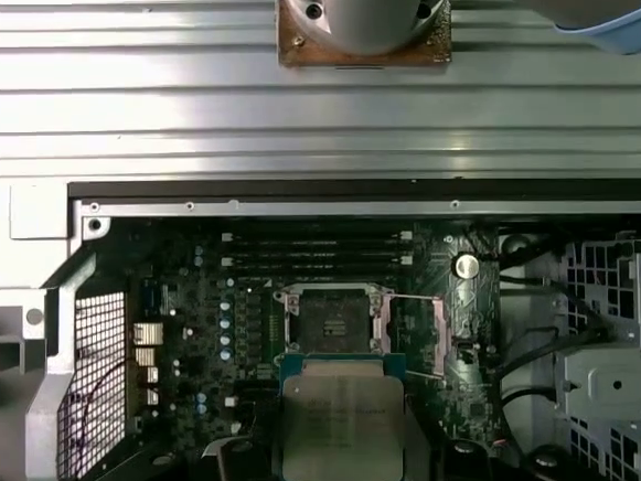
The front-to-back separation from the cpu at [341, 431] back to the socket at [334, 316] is 22.0 cm.
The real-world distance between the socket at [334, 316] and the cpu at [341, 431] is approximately 22.0 cm.
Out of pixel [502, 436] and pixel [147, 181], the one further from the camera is pixel [502, 436].
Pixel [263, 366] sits 37.0 cm from the camera.
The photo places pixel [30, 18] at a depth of 40.2 cm.
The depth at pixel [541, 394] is 38.1 cm.
